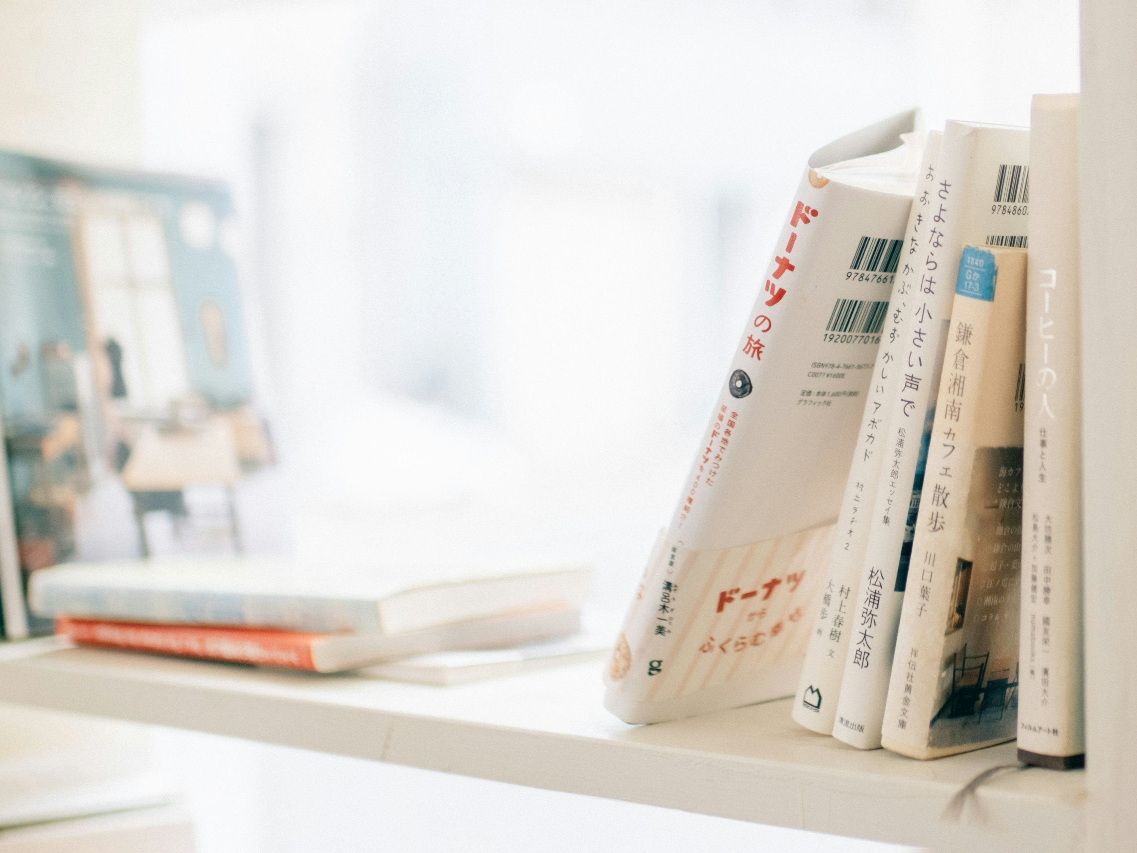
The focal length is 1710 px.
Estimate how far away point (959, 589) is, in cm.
44.9
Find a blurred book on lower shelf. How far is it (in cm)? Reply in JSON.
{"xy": [301, 594], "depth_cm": 57.3}
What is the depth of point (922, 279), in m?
0.459
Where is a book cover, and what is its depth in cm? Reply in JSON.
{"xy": [1051, 461], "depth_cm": 43.3}
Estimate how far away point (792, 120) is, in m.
0.781
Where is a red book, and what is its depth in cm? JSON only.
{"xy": [320, 642], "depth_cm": 55.5}
